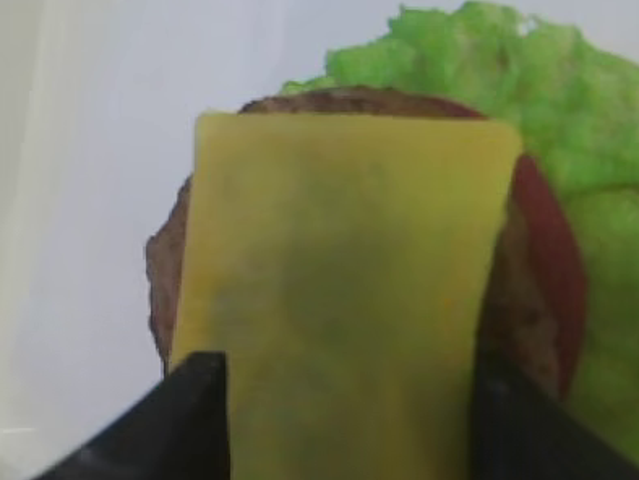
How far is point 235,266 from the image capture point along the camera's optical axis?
0.139 meters

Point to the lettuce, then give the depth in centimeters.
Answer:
[618, 273], 13.4 centimeters

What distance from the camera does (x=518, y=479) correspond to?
0.087 meters

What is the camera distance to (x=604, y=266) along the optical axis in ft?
0.446

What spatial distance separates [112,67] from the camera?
0.817ft

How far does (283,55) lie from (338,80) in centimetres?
4.4

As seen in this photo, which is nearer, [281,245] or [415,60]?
[281,245]

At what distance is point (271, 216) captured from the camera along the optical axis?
5.31 inches

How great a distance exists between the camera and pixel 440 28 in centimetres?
15.3

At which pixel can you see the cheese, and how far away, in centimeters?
(331, 370), 12.9 centimeters

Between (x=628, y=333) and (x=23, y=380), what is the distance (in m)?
0.212

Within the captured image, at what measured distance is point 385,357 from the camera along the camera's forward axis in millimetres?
123

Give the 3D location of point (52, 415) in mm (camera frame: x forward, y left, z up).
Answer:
(266, 88, -58)

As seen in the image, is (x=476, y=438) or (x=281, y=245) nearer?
(x=476, y=438)

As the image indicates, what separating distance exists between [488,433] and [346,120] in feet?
0.180

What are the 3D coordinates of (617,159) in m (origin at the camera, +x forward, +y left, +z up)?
(0.134, -0.051, 0.014)

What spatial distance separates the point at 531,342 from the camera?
0.124m

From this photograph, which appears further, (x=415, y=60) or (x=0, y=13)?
(x=0, y=13)

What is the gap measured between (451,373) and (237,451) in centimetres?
4.4
